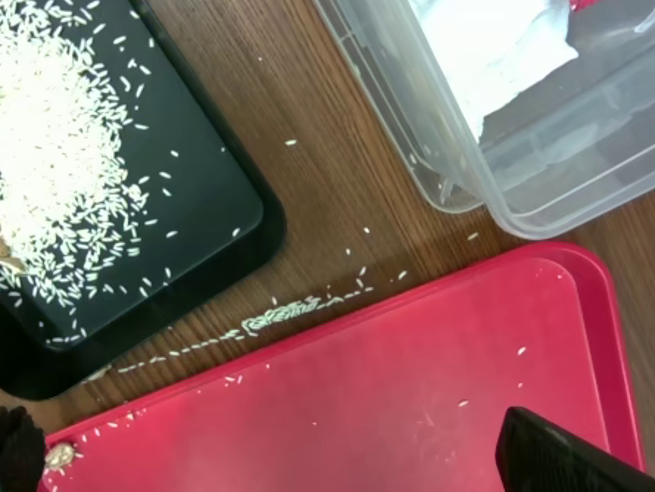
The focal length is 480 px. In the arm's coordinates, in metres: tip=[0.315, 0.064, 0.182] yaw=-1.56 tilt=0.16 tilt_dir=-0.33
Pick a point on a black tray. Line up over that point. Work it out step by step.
Black tray: at (225, 201)
Going straight down, the gripper lands at: (252, 221)
Offset right in the picture ~ -0.015 m
Offset up in the picture ~ 0.012 m
Picture right, in the arm's axes = (cos(yaw), sin(yaw)) = (cos(-1.56), sin(-1.56)) = (0.011, -1.000)
Picture up, in the arm's axes = (-sin(yaw), cos(yaw)) = (1.000, 0.011)
Move = offset right * picture right + offset up * picture up = -0.015 * (0.011, -1.000) + 0.012 * (1.000, 0.011) = (0.012, 0.015) m
New position = tip + move = (0.315, 0.064) + (0.012, 0.015) = (0.327, 0.079) m
Distance to move = sqrt(0.012**2 + 0.015**2) = 0.019 m
Lined up to begin with (within 0.02 m)? 0.019 < 0.02, so yes
